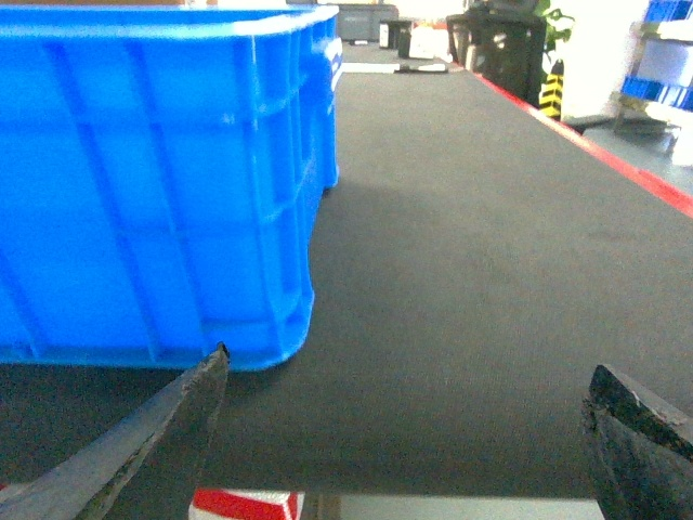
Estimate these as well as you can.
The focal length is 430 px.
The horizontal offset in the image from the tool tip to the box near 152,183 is 10 centimeters left.
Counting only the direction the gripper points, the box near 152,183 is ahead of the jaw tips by 10 centimeters.
